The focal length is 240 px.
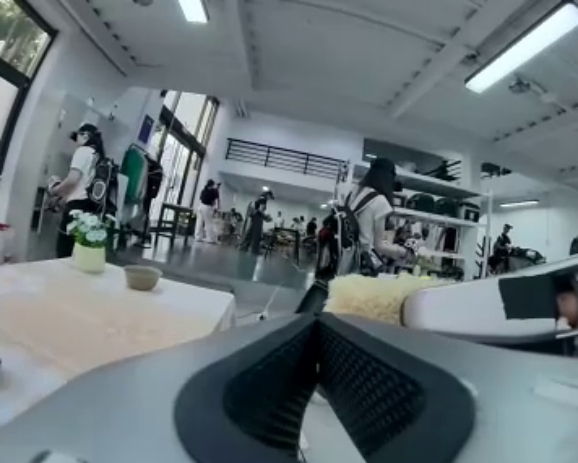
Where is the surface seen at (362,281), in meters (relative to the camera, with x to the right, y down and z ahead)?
(0.050, 0.036, 0.165)

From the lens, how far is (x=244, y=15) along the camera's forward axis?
65.21 inches

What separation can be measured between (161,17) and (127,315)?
2.85 metres

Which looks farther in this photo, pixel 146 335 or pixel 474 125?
pixel 474 125

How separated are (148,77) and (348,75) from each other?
273.4 cm

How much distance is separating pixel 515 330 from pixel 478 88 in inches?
97.88

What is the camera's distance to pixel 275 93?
283.1 centimetres

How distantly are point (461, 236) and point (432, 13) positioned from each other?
282.4 centimetres

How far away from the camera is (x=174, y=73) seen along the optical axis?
2793 mm

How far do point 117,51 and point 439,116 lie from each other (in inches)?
171.17

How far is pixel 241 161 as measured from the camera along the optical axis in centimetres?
532.3

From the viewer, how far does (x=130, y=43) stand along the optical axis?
2263 millimetres

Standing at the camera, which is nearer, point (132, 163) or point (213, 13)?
point (213, 13)

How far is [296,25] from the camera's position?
69.57 inches

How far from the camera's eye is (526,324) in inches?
3.10

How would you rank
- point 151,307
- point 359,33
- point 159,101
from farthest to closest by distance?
point 159,101
point 359,33
point 151,307

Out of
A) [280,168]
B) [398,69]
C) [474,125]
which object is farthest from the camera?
[280,168]

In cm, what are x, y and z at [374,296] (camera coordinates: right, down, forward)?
(5.5, 4.4, 15.4)

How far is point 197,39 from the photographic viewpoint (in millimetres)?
2160

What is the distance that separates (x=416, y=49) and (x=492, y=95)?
1.16 metres

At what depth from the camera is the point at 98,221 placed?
0.68m

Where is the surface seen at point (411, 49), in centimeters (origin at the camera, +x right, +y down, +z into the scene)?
(111.8, -168.0, 171.7)

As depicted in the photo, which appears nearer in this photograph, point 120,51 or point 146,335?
point 146,335
